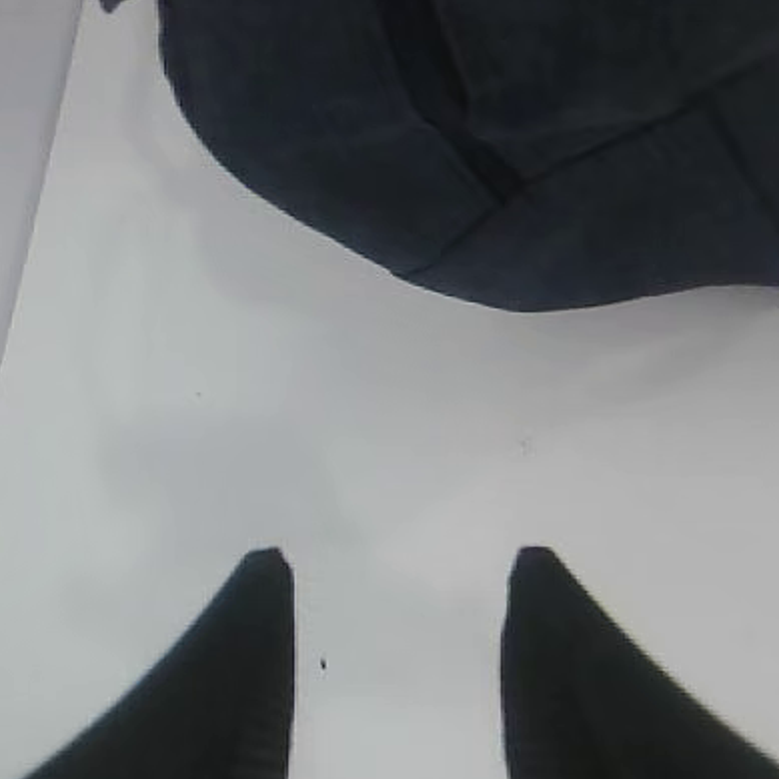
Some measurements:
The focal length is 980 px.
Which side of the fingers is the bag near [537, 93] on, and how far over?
Right by 2.5 cm
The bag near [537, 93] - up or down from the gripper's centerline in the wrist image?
Up
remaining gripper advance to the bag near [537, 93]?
~7.4 cm
